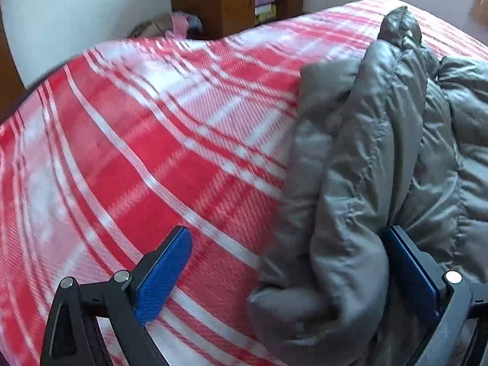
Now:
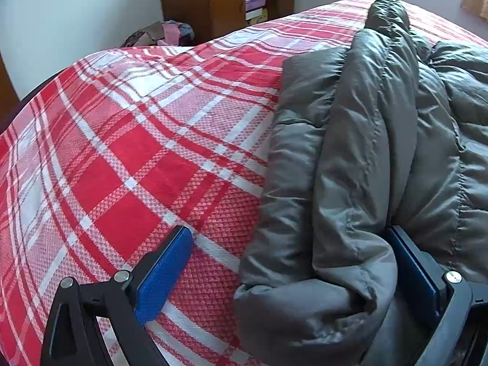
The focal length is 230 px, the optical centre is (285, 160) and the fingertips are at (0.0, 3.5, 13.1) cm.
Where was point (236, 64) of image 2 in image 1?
[252, 64]
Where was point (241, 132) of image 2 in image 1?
[261, 135]
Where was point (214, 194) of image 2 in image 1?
[236, 195]
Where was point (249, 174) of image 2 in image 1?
[270, 177]
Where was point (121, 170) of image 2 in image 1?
[140, 167]
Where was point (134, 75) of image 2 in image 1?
[149, 70]
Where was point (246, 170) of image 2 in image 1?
[266, 173]
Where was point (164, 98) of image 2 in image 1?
[182, 95]
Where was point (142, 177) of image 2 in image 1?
[162, 175]
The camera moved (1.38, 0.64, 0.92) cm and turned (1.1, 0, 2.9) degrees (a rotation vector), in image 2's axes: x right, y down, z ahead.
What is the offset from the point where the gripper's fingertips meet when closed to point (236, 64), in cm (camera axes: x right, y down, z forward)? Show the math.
Match in image 1: (252, 64)
Lens distortion: too large to triangulate
Depth ≈ 25.0 cm
Right of the camera ≈ -5.9 cm
Down from the camera ≈ -11.3 cm
From the fingertips = (right, down, depth) − fingertips = (-5.9, -11.3, 25.0) − (0.0, 3.5, 13.1) = (-5.9, -14.8, 11.9) cm
Between the fingers? no
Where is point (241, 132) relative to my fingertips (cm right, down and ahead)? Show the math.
Match in image 1: (261, 135)
Lens distortion: small
With the camera's turn undone = (261, 135) rotated by (-1.1, 0, -2.9) degrees = (260, 141)
Parallax in x = 260 − 241 = 19 px
Pixels from centre = 260 − 285 = -25 px
Depth = (focal length × move right − pixels from centre × move ahead) ÷ parallax = (230 × 1.38 − (-25) × 0.92) ÷ 19 = (317.4 − (-23)) ÷ 19 = 340.4 ÷ 19 = 17.9 cm
Right of the camera = (x − centre x) × depth ÷ focal length = (241 − 285) × 17.9 ÷ 230 = -3.4 cm
Down from the camera = (y − centre y) × depth ÷ focal length = (132 − 160) × 17.9 ÷ 230 = -2.2 cm
From the fingertips = (right, down, depth) − fingertips = (-3.4, -2.2, 17.9) − (0.0, 3.5, 13.1) = (-3.4, -5.7, 4.8) cm
Between the fingers? no
